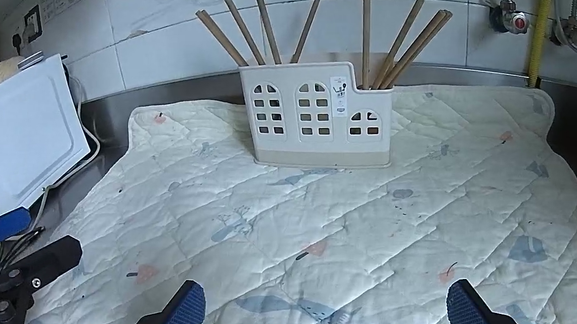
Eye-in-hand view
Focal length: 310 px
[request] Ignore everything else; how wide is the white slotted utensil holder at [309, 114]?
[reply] 19 centimeters
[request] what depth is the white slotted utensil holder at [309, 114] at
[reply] 38 centimeters
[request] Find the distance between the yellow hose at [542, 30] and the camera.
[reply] 35 centimeters
